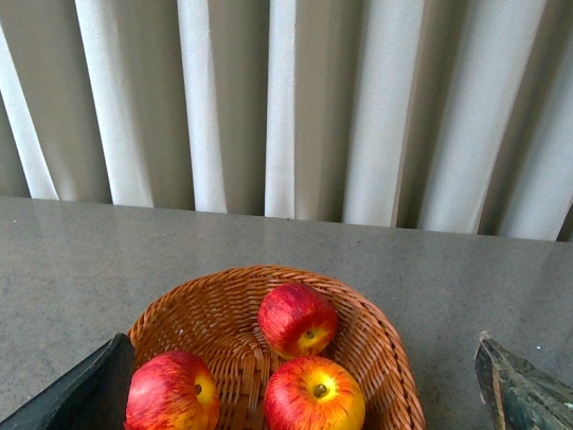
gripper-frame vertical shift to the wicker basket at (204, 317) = 19.5 cm down
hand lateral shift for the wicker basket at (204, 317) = 6.6 cm left
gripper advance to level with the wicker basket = 26.5 cm
